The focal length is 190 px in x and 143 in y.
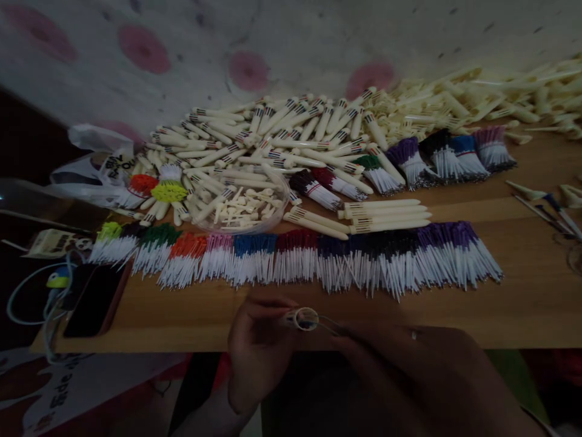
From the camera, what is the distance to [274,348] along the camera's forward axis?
191mm

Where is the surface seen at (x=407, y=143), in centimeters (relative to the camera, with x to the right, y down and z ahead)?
(19.5, -16.8, 33.2)

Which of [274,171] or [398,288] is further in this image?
[274,171]

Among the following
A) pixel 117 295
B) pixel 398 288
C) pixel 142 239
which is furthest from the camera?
pixel 142 239

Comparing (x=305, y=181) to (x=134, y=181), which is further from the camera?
(x=134, y=181)

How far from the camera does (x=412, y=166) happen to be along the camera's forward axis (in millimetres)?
329

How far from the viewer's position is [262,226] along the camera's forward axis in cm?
32.3

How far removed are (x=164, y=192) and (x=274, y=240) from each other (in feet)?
0.79

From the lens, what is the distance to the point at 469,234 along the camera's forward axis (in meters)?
0.28

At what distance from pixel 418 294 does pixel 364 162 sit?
28.5cm

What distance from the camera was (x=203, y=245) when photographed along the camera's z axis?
33.9 centimetres

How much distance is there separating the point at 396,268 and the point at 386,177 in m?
0.19

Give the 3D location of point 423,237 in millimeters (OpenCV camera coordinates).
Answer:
(195, 36, 291)

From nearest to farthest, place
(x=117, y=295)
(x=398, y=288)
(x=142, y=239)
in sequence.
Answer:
(x=398, y=288), (x=117, y=295), (x=142, y=239)

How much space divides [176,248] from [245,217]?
15.4 centimetres

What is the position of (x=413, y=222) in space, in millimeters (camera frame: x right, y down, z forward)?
(186, 9, 300)

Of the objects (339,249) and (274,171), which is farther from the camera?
(274,171)

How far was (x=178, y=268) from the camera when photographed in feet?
1.06

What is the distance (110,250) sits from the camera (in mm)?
375

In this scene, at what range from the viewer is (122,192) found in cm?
42.4

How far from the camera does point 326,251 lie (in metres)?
0.31

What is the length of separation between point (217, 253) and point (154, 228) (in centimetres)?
17.1

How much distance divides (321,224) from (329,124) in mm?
268
